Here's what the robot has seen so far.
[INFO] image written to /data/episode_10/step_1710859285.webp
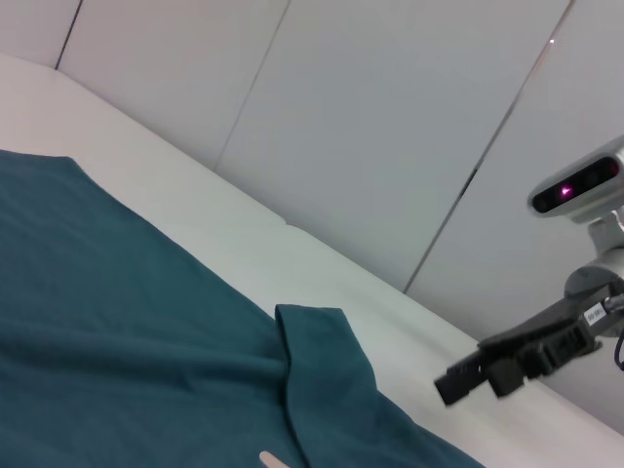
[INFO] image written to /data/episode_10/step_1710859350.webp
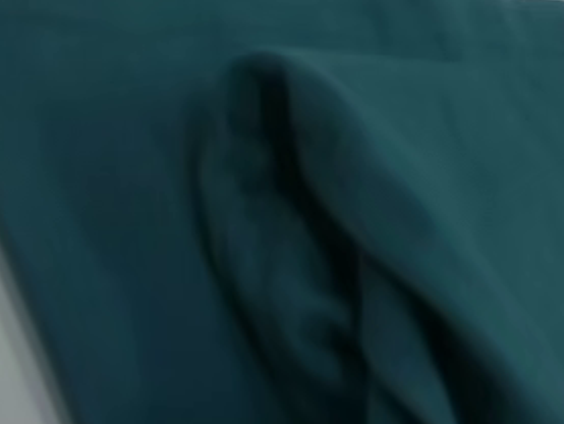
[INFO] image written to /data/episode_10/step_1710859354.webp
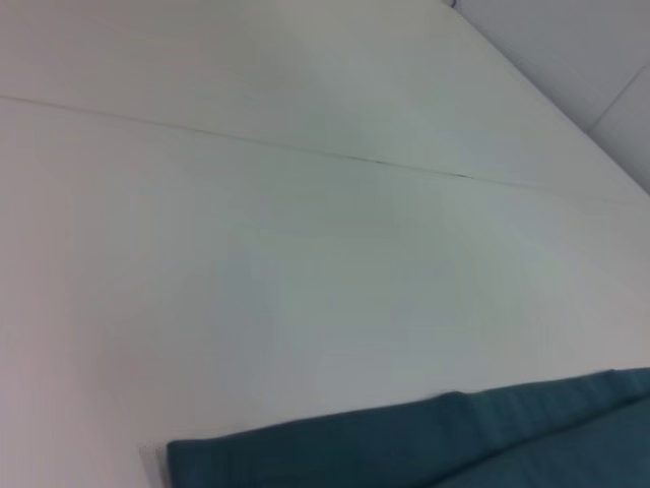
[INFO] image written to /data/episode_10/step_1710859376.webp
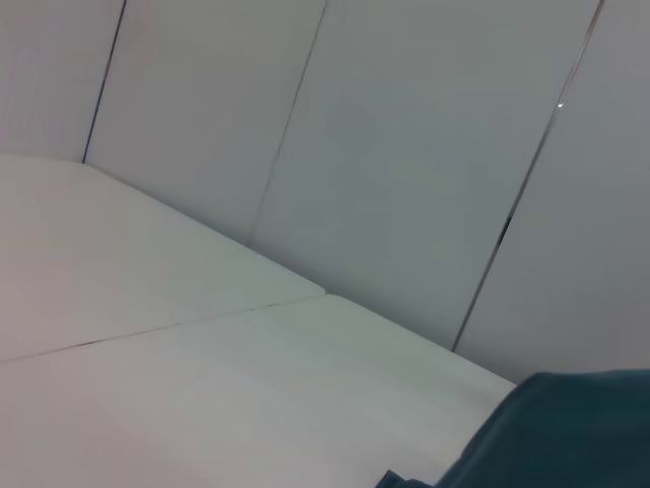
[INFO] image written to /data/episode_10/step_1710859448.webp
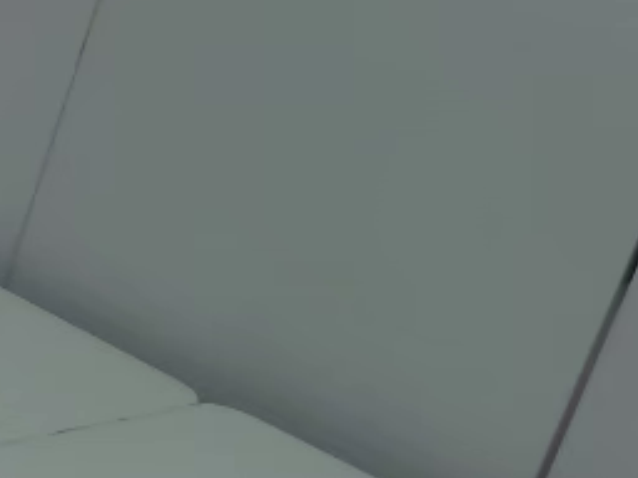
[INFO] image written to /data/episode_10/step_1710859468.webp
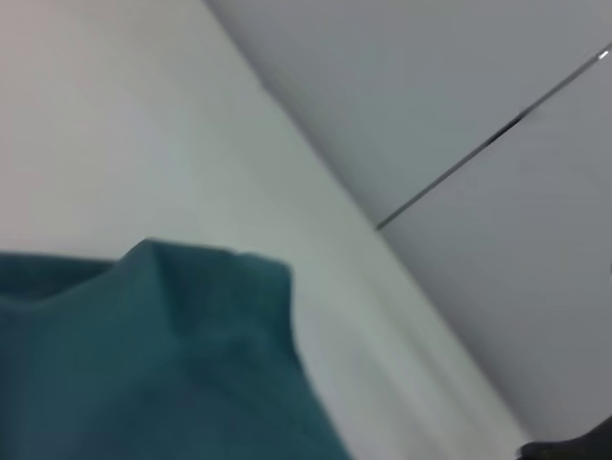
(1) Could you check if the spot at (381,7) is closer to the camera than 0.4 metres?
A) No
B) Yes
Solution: A) No
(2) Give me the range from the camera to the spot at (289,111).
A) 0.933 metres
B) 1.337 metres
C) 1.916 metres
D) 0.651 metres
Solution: A) 0.933 metres
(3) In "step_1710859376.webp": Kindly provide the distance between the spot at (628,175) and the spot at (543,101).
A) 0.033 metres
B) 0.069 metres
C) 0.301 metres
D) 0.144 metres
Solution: D) 0.144 metres
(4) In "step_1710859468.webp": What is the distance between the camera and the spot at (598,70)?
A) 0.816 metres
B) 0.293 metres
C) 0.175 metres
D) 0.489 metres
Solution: A) 0.816 metres
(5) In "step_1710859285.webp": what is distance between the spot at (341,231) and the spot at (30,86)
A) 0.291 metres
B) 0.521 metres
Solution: B) 0.521 metres
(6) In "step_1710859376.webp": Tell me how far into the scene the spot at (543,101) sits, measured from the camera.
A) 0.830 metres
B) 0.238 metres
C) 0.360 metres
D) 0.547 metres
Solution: A) 0.830 metres
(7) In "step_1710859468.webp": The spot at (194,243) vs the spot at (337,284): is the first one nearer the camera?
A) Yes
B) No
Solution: A) Yes
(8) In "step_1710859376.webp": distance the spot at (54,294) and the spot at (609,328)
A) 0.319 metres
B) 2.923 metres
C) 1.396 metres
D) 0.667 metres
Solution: D) 0.667 metres
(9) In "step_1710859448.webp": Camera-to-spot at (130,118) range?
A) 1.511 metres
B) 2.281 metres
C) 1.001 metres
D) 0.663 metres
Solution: C) 1.001 metres
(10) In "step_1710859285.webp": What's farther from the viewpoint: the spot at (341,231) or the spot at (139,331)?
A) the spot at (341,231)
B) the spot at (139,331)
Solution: A) the spot at (341,231)
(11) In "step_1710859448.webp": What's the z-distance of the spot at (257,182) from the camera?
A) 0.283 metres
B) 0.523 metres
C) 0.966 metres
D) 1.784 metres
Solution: C) 0.966 metres
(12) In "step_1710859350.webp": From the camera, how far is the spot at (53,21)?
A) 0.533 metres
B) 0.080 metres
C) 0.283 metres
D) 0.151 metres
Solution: C) 0.283 metres
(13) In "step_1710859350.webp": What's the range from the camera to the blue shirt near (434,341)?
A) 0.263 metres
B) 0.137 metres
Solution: A) 0.263 metres
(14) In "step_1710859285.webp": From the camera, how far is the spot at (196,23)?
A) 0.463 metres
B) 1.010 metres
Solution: B) 1.010 metres
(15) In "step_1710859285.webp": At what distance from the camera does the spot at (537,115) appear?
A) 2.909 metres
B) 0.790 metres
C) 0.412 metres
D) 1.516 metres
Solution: B) 0.790 metres
